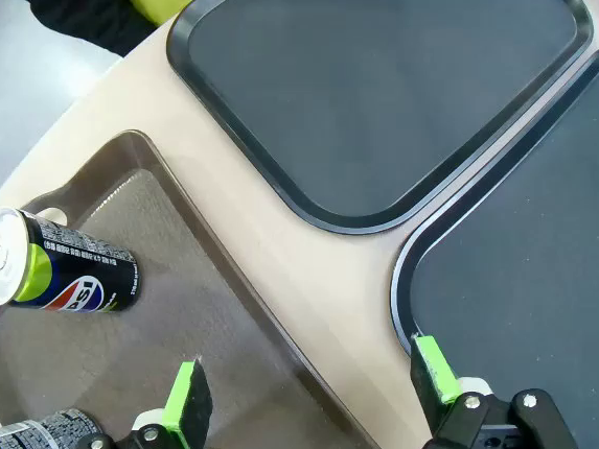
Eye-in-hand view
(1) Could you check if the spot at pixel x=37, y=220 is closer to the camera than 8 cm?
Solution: No.
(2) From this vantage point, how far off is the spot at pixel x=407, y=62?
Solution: Approx. 25.9 cm.
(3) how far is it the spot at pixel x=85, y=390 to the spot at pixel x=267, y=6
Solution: Approx. 34.9 cm.
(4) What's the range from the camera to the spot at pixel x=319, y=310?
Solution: Approx. 23.8 cm.
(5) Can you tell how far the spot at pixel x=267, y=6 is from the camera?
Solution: Approx. 28.4 cm.
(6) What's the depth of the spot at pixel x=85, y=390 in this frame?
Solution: Approx. 24.8 cm.
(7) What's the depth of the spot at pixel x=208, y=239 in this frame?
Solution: Approx. 25.4 cm.
